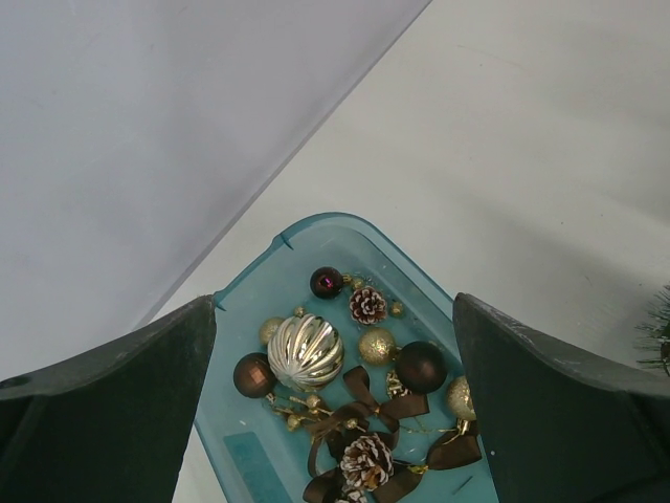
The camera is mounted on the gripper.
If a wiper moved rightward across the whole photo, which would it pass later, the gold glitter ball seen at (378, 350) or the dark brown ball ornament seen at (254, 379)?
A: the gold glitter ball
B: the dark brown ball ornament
A
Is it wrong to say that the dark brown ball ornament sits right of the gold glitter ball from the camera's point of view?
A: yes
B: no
A
